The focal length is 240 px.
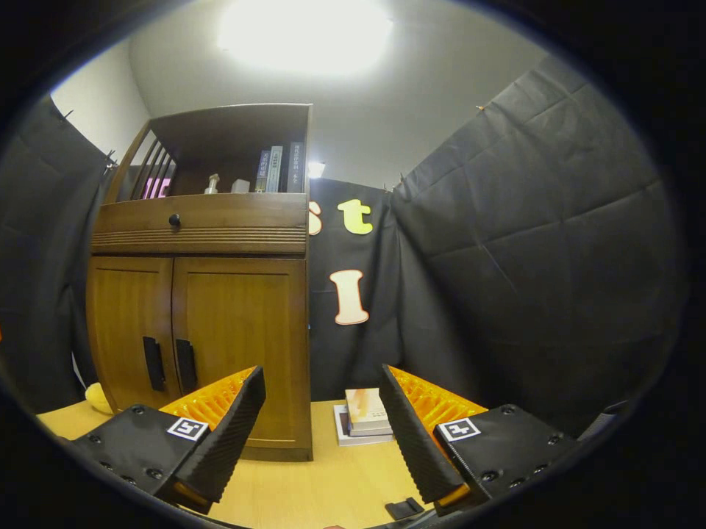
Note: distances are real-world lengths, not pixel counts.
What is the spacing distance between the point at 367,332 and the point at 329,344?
0.217 m

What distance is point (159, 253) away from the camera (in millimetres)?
378

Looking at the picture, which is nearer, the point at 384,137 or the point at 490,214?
the point at 490,214

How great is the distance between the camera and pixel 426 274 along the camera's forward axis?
43.69 inches

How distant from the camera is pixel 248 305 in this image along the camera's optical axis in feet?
1.350

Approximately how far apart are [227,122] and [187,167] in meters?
0.337

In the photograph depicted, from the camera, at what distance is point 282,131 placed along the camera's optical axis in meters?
0.689

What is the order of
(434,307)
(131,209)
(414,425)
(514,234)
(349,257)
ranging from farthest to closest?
(349,257) → (434,307) → (514,234) → (131,209) → (414,425)

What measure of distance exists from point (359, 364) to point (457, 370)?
1.845 feet

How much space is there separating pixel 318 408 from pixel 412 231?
3.510 ft

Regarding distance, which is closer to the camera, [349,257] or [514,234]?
[514,234]

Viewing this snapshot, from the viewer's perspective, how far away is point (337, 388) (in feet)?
3.687

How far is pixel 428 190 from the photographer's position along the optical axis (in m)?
1.077

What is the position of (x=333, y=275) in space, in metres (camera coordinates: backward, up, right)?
(-1.273, -0.066, -0.105)

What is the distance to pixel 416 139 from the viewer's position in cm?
146.5

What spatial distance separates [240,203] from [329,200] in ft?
3.377

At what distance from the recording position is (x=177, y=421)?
0.052 meters

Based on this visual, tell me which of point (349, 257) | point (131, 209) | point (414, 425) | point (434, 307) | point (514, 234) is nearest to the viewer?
point (414, 425)

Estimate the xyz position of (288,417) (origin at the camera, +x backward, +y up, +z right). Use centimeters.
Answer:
(-38.9, -37.0, -12.5)

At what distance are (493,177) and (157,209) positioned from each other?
0.969 meters

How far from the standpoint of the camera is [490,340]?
0.654 meters

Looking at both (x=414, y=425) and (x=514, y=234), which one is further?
(x=514, y=234)

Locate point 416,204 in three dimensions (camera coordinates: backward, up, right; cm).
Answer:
(-119.3, 35.9, 34.4)
